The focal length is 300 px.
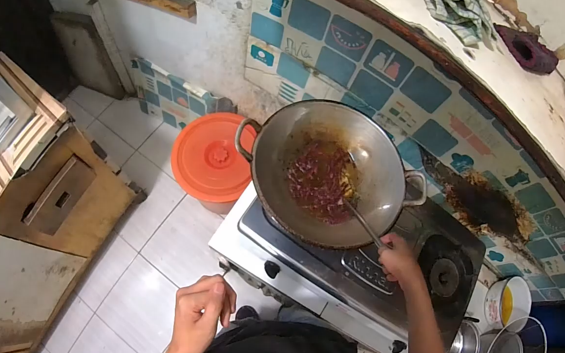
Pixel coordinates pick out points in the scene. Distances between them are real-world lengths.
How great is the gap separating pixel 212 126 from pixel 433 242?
94.8 cm

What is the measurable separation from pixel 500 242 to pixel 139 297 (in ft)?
5.270

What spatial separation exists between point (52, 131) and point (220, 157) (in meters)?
0.669

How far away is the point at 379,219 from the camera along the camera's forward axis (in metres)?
0.703

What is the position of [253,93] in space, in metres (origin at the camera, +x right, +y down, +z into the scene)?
(-0.102, -0.313, 1.089)

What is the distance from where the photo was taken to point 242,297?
1329mm

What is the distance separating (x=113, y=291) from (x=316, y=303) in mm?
1081

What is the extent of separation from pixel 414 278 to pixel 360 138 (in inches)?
17.41

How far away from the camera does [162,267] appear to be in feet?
4.469

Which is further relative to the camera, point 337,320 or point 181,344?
point 337,320

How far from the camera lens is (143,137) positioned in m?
1.617

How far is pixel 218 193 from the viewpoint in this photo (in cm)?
113.5

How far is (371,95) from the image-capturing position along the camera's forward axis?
30.51 inches

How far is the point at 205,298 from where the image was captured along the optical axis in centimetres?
32.2

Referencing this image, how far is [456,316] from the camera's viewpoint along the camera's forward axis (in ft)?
2.380

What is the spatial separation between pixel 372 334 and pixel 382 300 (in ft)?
0.588

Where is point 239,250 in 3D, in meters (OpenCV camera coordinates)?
(-0.124, 0.215, 0.853)

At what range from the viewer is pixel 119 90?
164.9cm

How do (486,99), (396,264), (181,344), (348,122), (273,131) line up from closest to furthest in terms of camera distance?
(486,99)
(181,344)
(396,264)
(273,131)
(348,122)

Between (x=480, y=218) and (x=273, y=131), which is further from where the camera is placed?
(x=480, y=218)

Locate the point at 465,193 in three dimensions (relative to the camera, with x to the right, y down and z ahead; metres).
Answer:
(0.576, 0.029, 0.819)

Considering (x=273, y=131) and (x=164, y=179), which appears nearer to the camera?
(x=273, y=131)

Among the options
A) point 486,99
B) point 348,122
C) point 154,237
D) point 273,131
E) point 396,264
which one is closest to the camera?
point 486,99
